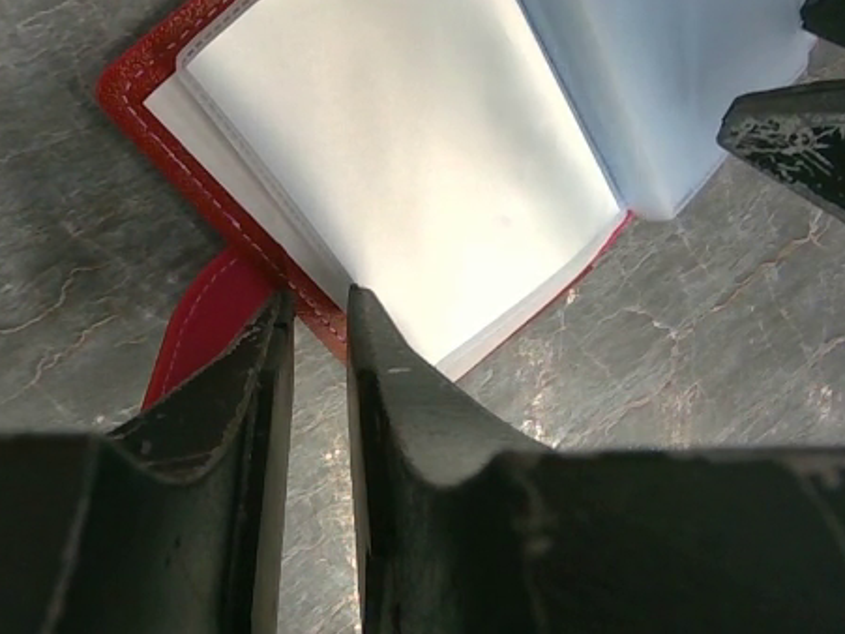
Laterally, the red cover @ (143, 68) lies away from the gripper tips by 2.9 centimetres left.
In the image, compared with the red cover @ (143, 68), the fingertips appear lower.
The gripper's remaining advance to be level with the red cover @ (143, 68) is 1.8 centimetres.
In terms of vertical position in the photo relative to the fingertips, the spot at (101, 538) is further down.
